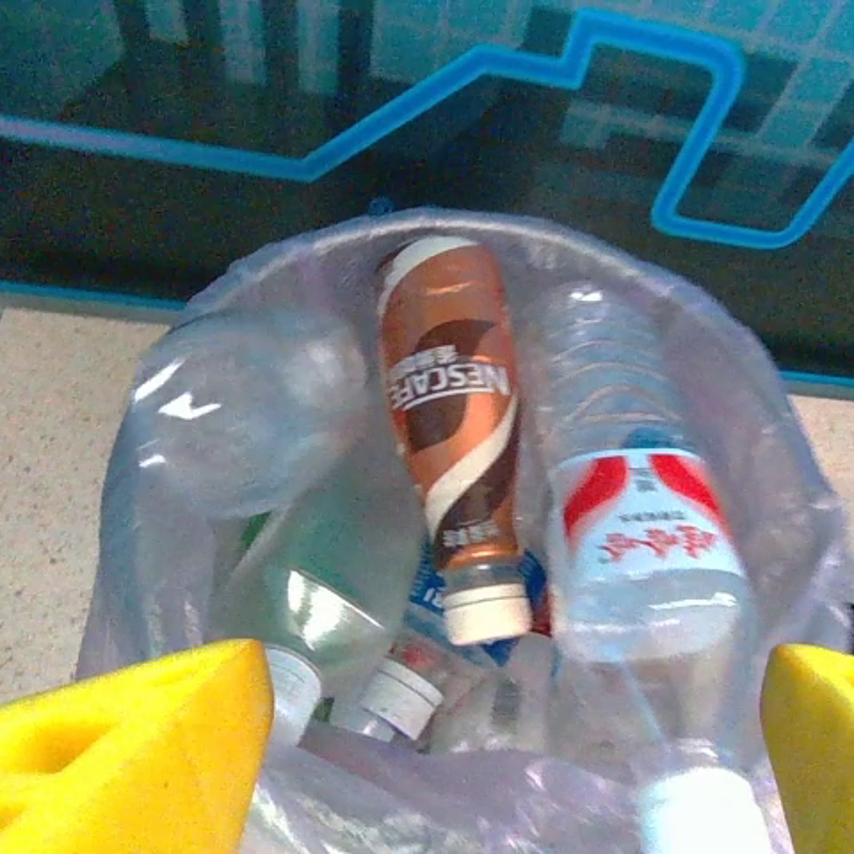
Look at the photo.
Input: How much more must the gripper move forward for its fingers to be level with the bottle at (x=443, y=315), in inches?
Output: 7.8 inches
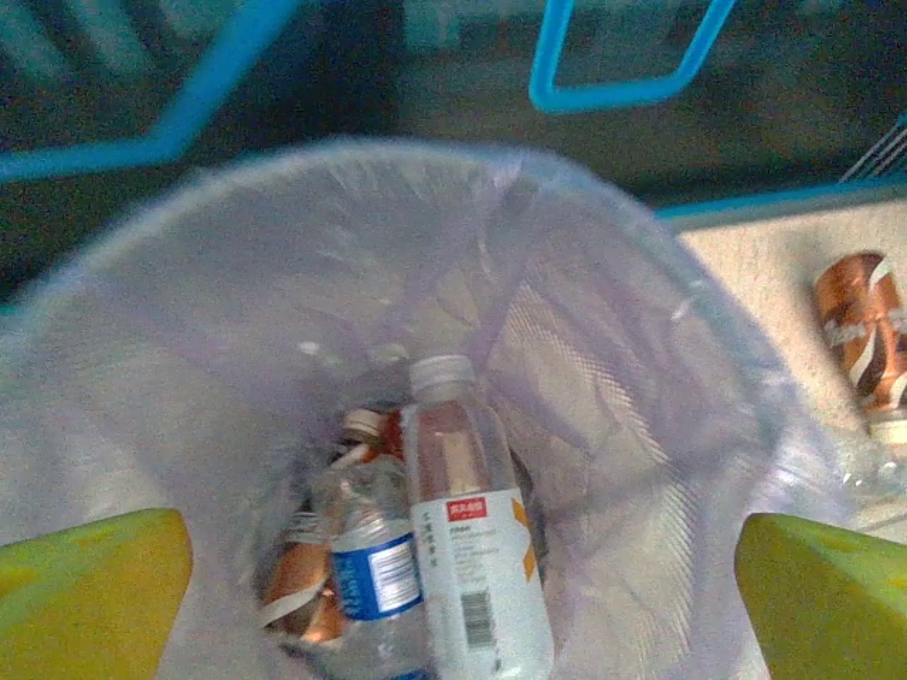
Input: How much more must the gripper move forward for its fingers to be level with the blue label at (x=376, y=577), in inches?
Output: 6.0 inches
